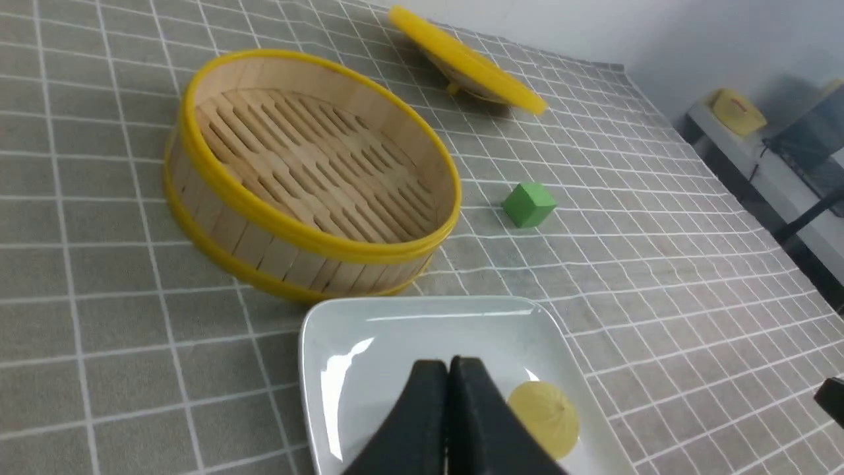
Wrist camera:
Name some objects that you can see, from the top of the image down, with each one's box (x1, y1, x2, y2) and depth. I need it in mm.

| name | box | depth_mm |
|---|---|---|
| bamboo steamer basket | [164, 49, 461, 301] | 471 |
| green block | [502, 183, 557, 228] | 597 |
| white tray | [299, 297, 635, 475] | 407 |
| round yellow slice | [508, 381, 579, 460] | 401 |

